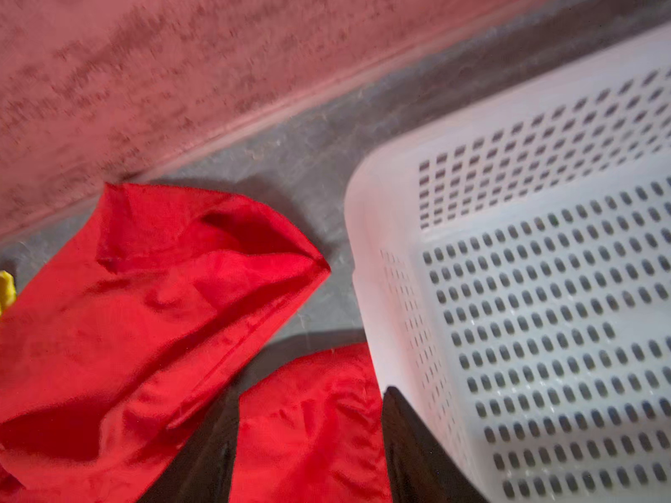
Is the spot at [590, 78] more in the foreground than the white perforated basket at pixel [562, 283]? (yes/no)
Yes.

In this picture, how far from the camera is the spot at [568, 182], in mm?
227 mm.

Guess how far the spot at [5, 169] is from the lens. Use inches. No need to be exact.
11 in.

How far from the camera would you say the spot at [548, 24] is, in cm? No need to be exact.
28 cm.

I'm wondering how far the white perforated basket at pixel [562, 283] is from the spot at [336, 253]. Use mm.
173 mm.

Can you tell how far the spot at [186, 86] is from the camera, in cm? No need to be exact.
27 cm.

